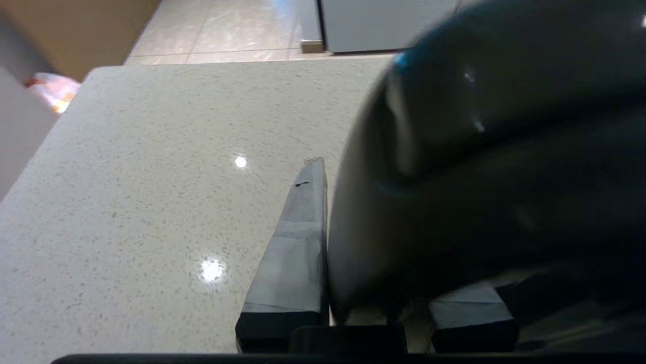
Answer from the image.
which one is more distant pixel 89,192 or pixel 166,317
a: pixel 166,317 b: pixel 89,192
b
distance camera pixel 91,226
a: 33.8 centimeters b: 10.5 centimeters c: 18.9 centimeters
a
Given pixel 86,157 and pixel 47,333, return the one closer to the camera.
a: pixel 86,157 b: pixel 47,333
b
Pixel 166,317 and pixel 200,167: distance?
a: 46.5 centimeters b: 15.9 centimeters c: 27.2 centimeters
b
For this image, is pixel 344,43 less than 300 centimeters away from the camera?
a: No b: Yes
b
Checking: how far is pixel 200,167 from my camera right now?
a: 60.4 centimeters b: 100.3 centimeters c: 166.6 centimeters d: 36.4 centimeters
d
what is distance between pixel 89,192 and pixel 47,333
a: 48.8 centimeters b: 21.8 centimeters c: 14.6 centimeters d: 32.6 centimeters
c
